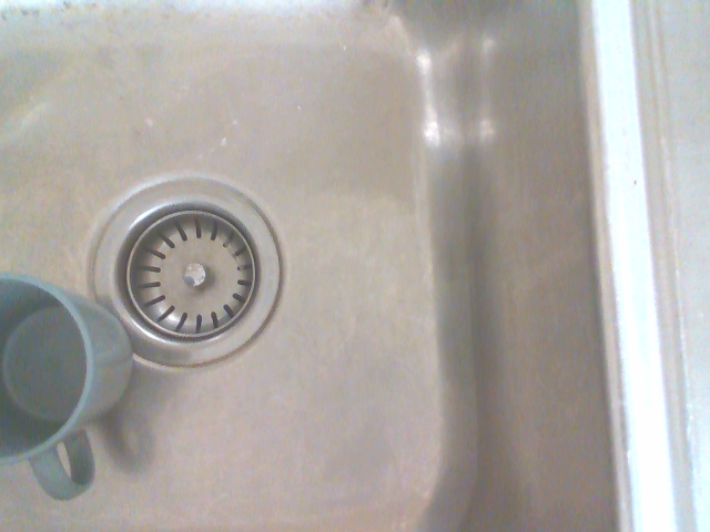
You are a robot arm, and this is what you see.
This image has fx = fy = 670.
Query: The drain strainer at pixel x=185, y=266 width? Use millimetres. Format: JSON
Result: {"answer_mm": 108}
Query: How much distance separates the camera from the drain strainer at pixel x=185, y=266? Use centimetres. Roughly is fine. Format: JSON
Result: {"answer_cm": 42}
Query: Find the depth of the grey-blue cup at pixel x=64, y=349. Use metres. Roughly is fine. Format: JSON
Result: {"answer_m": 0.41}
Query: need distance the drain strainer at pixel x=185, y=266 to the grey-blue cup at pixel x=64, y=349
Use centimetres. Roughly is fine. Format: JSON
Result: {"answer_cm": 9}
